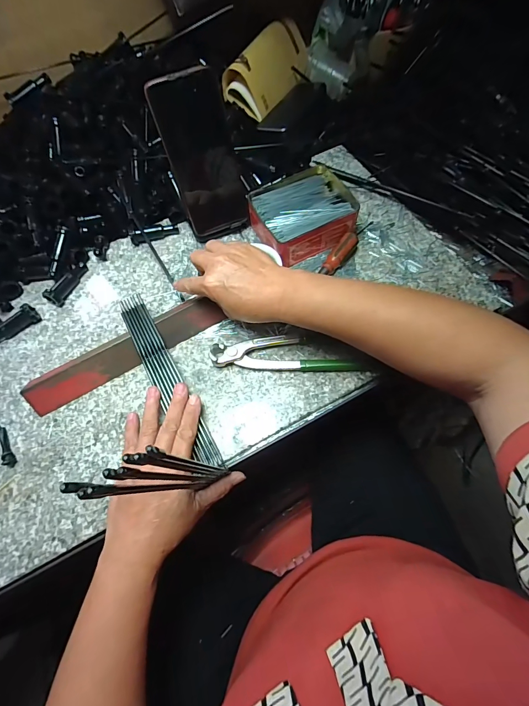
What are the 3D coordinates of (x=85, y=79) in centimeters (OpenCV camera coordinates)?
(-24.7, -37.8, 46.7)

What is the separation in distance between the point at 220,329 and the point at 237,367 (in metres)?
0.058

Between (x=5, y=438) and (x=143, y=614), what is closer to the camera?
(x=143, y=614)

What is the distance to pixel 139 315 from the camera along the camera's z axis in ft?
1.298

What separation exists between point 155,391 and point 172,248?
0.222m

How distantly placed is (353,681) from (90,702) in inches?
7.63

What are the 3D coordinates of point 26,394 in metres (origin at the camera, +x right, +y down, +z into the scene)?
(-0.263, 0.046, 0.375)

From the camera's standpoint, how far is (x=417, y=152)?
0.502 m

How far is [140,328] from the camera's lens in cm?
39.1

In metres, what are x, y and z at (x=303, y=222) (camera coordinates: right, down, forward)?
(0.052, -0.171, 0.444)

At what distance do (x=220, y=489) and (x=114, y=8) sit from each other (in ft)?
2.202

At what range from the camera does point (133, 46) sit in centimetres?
51.3

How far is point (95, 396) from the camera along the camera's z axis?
393 millimetres

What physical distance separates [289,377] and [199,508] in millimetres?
165

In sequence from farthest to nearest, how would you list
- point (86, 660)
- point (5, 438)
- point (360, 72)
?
point (360, 72)
point (5, 438)
point (86, 660)

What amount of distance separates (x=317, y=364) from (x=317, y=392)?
31 millimetres

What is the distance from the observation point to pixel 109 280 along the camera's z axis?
0.462 metres

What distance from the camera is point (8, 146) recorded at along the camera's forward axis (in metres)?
0.505

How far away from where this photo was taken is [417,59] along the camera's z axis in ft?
1.641

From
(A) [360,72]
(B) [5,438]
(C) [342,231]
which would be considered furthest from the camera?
(A) [360,72]

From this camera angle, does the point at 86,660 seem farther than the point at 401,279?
No

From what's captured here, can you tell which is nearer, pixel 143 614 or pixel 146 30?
pixel 143 614

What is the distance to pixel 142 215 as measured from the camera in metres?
0.483
